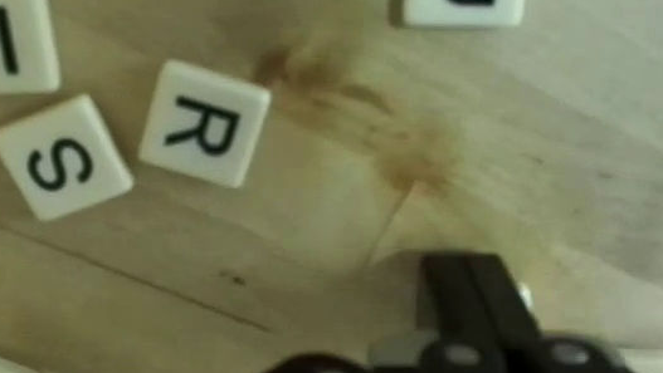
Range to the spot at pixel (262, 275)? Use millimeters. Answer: About 174 millimeters from the camera.
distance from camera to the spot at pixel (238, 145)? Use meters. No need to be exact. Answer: Roughly 0.16 meters from the viewpoint.
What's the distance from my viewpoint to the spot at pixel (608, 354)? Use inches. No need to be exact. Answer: Approximately 5 inches.
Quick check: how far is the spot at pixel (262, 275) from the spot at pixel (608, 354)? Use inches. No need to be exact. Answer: They're about 3 inches apart.
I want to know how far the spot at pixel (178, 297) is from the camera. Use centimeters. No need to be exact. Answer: 18 centimeters from the camera.
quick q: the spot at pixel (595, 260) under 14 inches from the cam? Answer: yep
